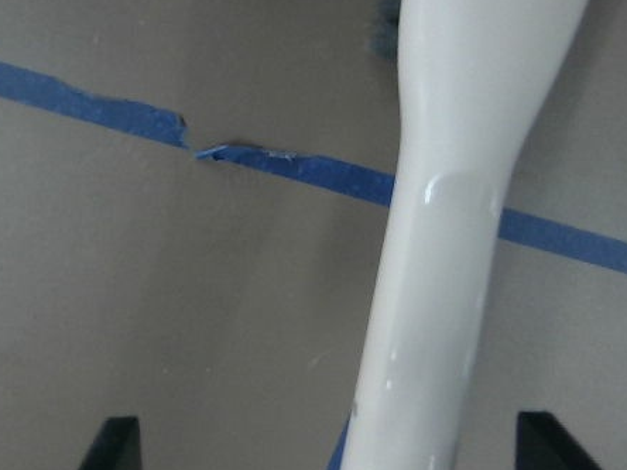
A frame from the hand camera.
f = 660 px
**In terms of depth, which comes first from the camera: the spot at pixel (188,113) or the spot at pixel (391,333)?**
spot at pixel (391,333)

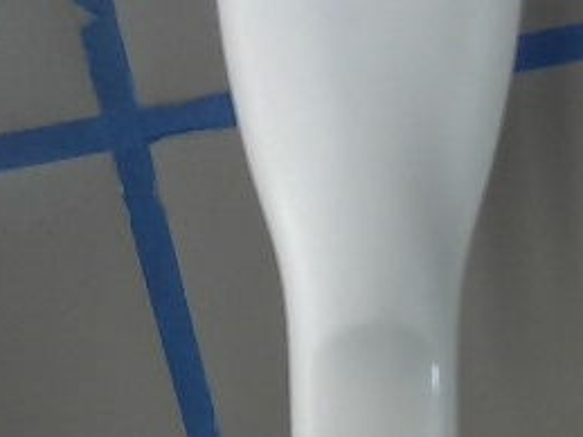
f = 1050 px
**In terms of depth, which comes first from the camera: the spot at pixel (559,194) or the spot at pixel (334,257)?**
spot at pixel (334,257)

